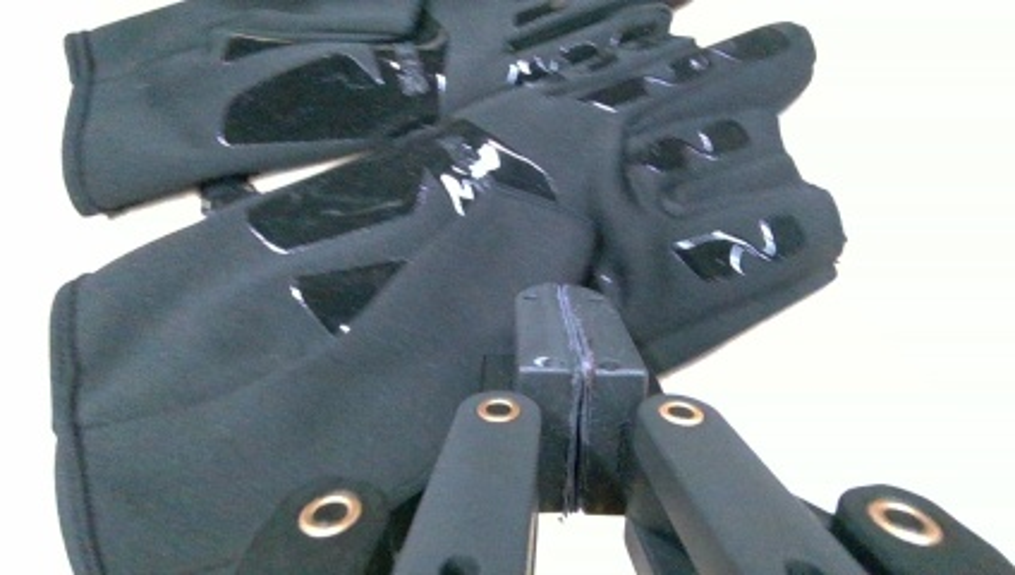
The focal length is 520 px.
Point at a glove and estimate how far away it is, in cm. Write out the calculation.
Pixel: (274, 346)
Opposite edges: (58, 462), (788, 160)
Apparent span = sqrt((788 - 58)**2 + (462 - 160)**2) = 790 px
Physical span ~ 20.9 cm
Depth = focal length * physical span / apparent span = 520 * 20.9 / 790 = 13.8 cm
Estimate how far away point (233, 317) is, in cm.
14.1
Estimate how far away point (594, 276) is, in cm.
14.0
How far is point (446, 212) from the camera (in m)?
0.158
